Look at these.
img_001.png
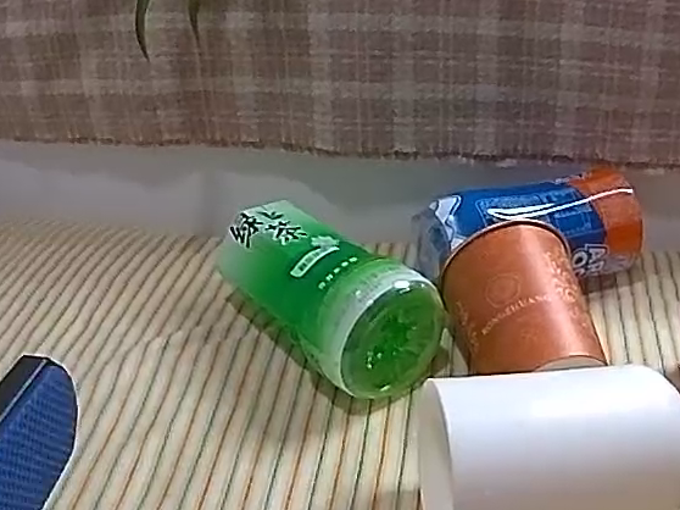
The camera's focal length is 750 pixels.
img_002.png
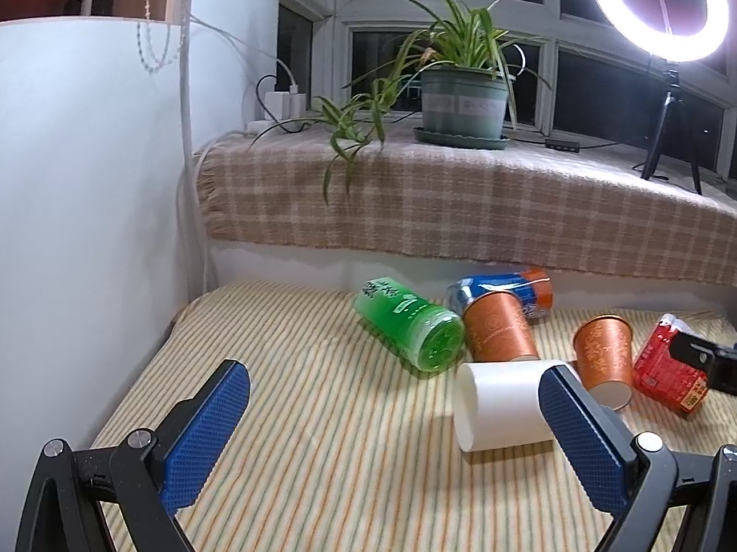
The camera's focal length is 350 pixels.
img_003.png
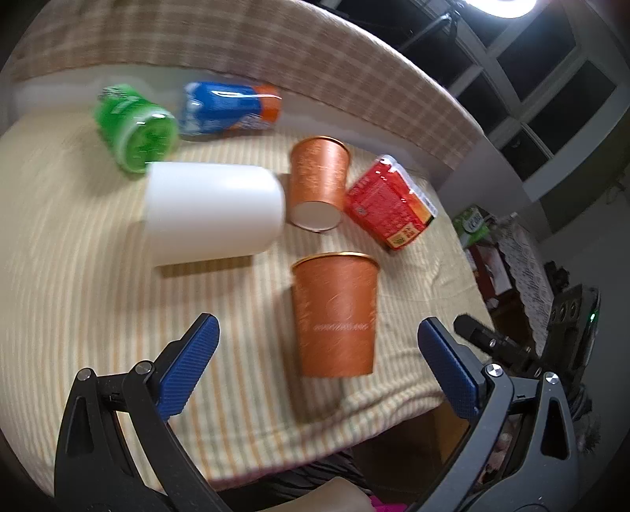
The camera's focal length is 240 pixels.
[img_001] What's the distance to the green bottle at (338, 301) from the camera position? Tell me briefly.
Roughly 338 millimeters from the viewpoint.
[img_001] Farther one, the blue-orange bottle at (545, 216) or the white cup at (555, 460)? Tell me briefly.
Looks like the blue-orange bottle.
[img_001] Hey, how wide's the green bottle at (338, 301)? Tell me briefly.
About 59 millimeters, judging by the image.
